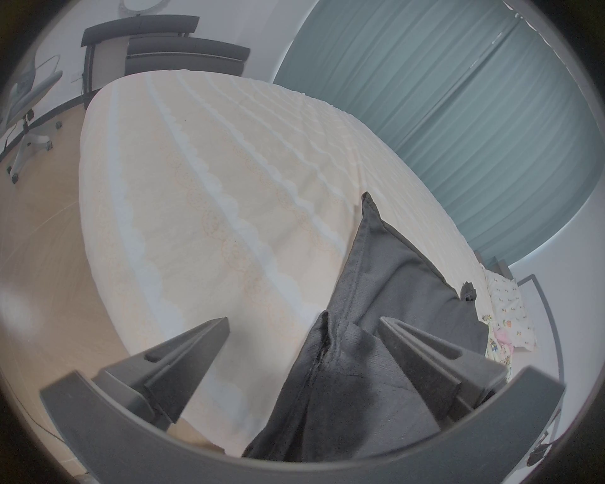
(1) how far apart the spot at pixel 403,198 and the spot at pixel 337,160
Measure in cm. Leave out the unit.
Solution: 25
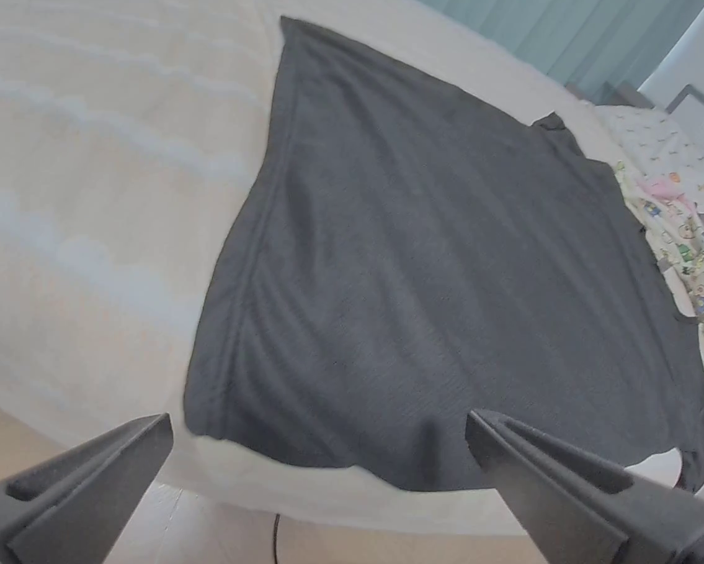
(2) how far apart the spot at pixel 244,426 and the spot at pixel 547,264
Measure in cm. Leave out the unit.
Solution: 23
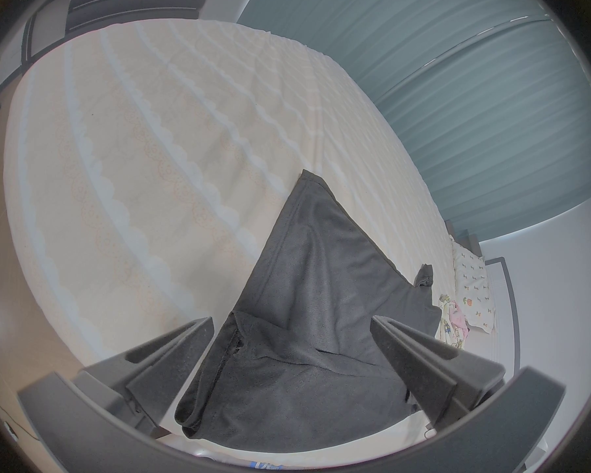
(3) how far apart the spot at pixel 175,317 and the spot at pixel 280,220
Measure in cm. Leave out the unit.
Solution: 14
